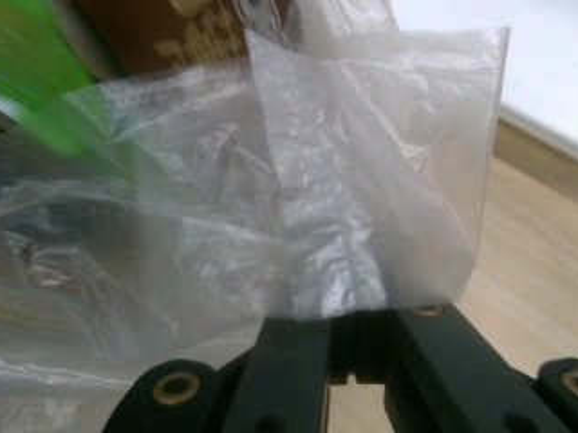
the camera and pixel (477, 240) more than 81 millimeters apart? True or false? true
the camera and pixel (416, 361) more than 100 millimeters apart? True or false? false
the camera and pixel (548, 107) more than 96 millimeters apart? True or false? true
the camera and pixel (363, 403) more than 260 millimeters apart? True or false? false
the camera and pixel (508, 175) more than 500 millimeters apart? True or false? false
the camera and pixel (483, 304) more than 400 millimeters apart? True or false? false
